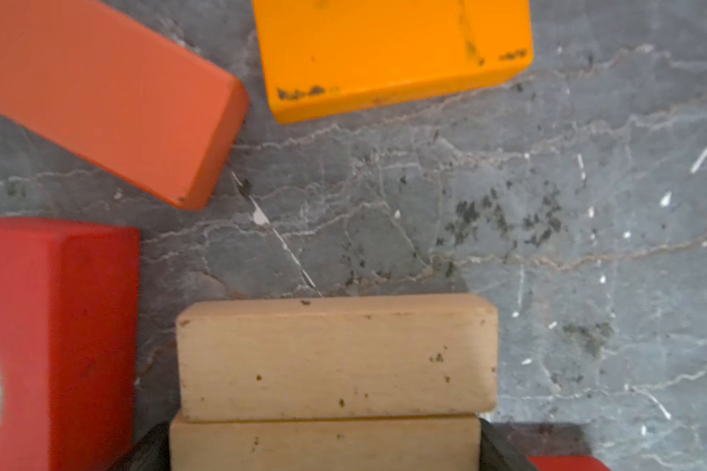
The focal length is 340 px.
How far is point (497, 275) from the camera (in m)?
0.09
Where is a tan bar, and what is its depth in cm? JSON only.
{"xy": [335, 468], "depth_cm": 8.1}
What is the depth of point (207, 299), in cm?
9.2
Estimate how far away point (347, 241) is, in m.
0.09
